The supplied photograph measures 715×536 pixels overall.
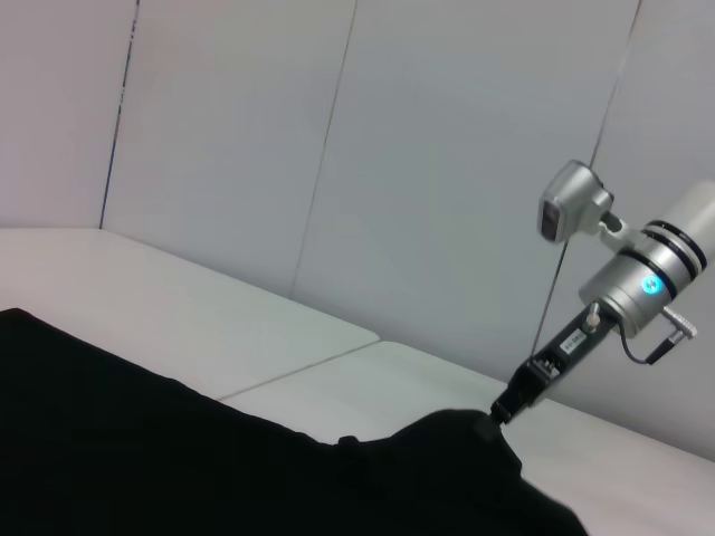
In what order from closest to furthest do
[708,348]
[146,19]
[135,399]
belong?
[135,399] < [708,348] < [146,19]

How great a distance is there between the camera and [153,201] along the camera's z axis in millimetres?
1103

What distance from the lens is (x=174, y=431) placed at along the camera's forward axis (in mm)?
531

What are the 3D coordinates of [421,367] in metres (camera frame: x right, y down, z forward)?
(0.088, 0.120, 0.839)

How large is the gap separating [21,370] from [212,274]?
18.68 inches

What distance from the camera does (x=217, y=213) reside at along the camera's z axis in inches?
41.58

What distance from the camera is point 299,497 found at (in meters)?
0.47

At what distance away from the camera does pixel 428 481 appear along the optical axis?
52.6 centimetres

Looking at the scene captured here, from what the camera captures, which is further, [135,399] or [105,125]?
[105,125]

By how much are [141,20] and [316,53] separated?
0.31 m

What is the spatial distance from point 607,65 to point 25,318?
27.45 inches

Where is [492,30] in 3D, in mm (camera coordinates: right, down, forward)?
(177, -300, 855)

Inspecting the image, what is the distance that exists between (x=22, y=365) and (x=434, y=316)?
0.52 m

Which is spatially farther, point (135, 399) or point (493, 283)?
point (493, 283)

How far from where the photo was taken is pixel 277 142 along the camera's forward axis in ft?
3.28

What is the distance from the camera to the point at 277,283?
102.1cm

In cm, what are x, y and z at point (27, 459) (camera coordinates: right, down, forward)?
(-21.2, 12.4, 45.2)

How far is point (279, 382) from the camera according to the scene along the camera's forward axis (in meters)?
0.69

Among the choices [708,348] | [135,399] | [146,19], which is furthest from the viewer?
[146,19]

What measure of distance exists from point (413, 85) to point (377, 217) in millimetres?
182

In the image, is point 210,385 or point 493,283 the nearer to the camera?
point 210,385

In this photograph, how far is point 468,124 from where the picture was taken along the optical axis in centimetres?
87.7

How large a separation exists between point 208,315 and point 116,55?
48.3 centimetres
